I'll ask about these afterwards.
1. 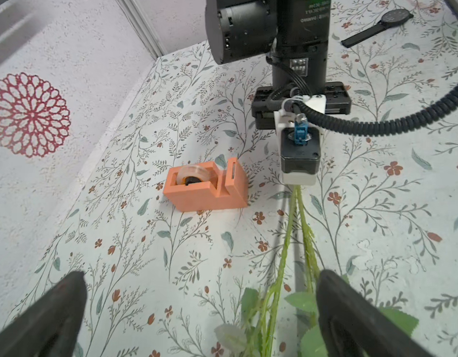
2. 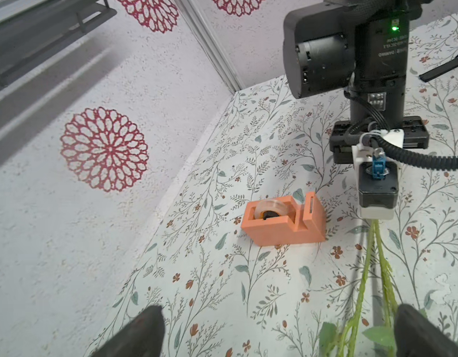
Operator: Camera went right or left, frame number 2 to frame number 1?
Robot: right
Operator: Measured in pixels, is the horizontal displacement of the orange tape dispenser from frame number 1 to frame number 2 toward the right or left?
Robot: right
